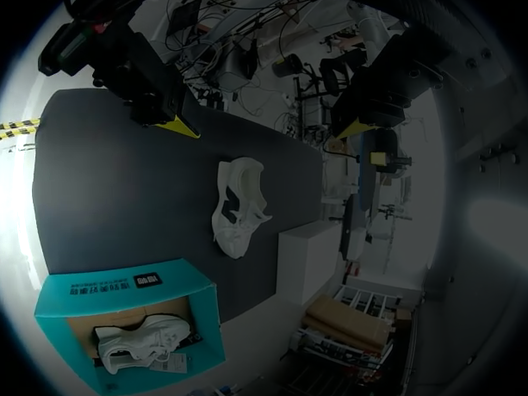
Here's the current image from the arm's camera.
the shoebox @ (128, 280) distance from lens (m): 0.262
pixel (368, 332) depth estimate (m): 2.193
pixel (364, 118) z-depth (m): 0.073
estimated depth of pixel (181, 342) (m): 0.379
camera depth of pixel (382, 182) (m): 3.606
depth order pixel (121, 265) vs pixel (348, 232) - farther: pixel (348, 232)
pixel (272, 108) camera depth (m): 1.778
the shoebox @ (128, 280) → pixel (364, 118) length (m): 0.424
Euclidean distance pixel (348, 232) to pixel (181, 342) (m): 1.694
